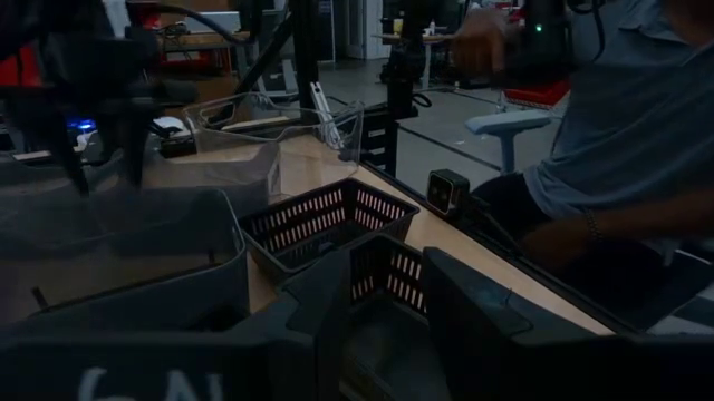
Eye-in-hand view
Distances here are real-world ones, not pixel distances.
spatial distance pixel (668, 123) to pixel (422, 160) ... 2.49 m
Euclidean pixel (391, 191)–pixel (353, 154) ... 0.12 m
distance camera to pixel (18, 99) ... 0.27 m
foreground pick, pixel (353, 154) vs pixel (668, 123) ... pixel (668, 123)
straight-line distance pixel (536, 329) to pixel (18, 99) ... 0.37 m
lens-to-pixel (481, 169) distance ... 2.74 m
